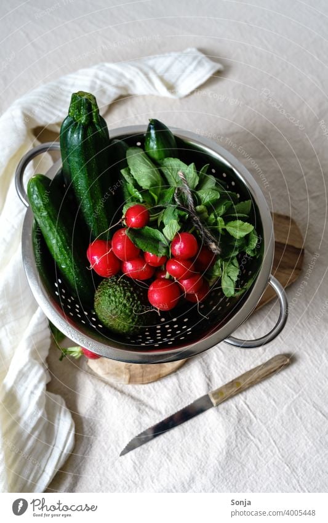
1. Measure longest side of the red radish at x=103, y=259.
Options: 2.4 centimeters | 3.8 centimeters
3.8 centimeters
2. Tell me the actual length of the paring knife at x=209, y=401.
Options: 10.3 centimeters | 19.7 centimeters
19.7 centimeters
3. check: width of the metal colander at x=186, y=316 < 50 centimeters?
Options: No | Yes
Yes
4. How far back from the lens is the metal colander at x=186, y=316?
Options: 74.9 centimeters | 321.4 centimeters | 155.1 centimeters
74.9 centimeters
